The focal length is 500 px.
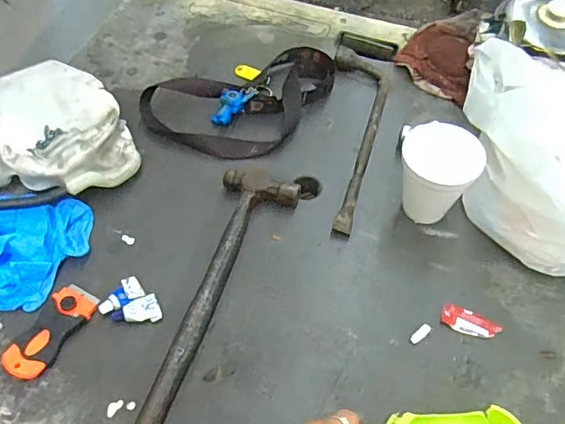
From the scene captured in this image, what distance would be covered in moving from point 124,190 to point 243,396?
27.6cm

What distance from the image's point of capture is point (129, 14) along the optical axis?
772 mm

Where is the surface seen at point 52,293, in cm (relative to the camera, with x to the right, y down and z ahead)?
(-23.1, 8.1, 49.6)

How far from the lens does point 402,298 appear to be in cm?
49.8

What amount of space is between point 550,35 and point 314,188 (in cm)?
67.3

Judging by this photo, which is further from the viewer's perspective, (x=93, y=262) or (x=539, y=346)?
(x=93, y=262)

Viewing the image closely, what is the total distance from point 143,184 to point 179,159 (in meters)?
0.05

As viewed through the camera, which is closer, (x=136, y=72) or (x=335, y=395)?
(x=335, y=395)

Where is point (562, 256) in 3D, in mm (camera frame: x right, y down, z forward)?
(260, 42, 461)

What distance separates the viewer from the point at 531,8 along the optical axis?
3.176ft

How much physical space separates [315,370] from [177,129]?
0.34 m

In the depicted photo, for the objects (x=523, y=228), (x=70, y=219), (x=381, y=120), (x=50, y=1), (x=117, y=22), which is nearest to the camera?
(x=523, y=228)

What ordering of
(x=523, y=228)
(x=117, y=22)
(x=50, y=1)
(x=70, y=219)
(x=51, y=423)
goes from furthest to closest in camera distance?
1. (x=50, y=1)
2. (x=117, y=22)
3. (x=70, y=219)
4. (x=523, y=228)
5. (x=51, y=423)

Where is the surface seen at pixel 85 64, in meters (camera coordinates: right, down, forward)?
(-0.279, -0.208, 0.699)

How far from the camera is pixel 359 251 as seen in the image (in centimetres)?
53.2

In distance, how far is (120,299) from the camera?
0.49 m

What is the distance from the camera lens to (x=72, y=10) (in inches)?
46.74

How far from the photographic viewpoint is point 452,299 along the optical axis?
1.630ft

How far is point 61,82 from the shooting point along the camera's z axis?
1.930ft

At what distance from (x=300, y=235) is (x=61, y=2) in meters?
0.96

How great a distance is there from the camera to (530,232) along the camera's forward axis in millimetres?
485

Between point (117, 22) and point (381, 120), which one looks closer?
point (381, 120)

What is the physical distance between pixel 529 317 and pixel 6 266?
517 millimetres
